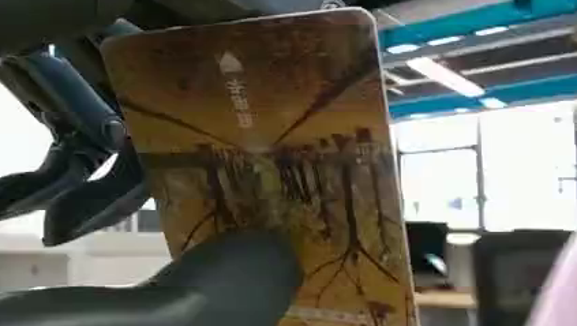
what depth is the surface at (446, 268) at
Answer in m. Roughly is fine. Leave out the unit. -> 3.06
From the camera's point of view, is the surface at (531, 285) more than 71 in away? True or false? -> False
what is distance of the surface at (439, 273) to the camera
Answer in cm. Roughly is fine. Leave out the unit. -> 308
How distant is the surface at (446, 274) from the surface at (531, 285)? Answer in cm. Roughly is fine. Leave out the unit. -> 225
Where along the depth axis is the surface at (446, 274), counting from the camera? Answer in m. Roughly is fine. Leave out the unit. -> 3.04
